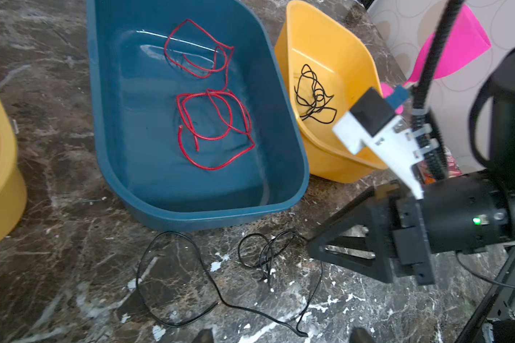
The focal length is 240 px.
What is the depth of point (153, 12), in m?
0.255
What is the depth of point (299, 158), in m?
0.233
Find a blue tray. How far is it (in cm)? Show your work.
Location: (177, 197)
Edges: (93, 113), (288, 98)
Size in pixels = √((288 − 93)² + (113 − 98)²) = 196 px
True size ≈ 16.6 cm
Depth = focal length × true size / size in pixels = 240 × 16.6 / 196 = 20.3 cm
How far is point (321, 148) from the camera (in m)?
0.254
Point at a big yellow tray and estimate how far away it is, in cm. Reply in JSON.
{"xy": [315, 41], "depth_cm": 39.2}
